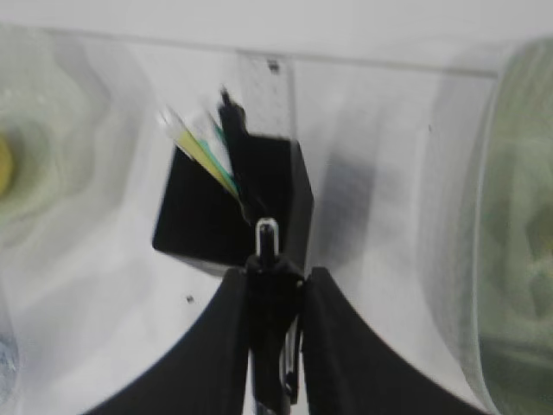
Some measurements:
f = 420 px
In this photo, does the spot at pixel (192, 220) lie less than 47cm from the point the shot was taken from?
yep

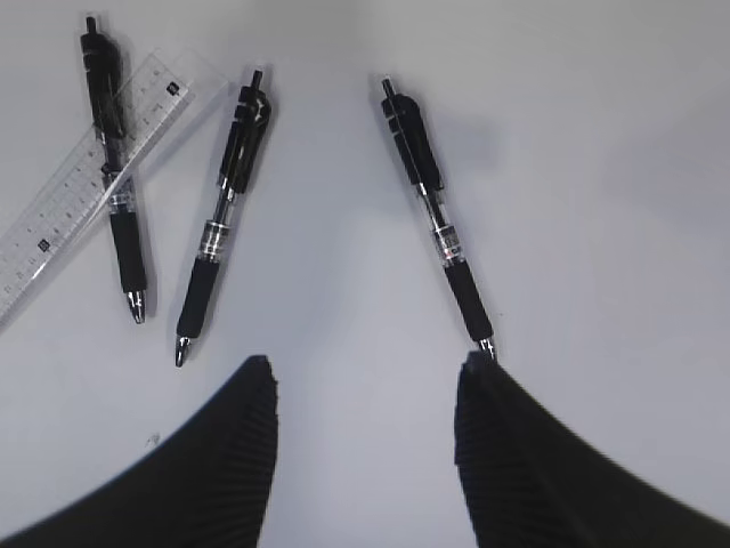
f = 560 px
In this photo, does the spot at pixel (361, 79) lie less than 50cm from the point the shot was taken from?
yep

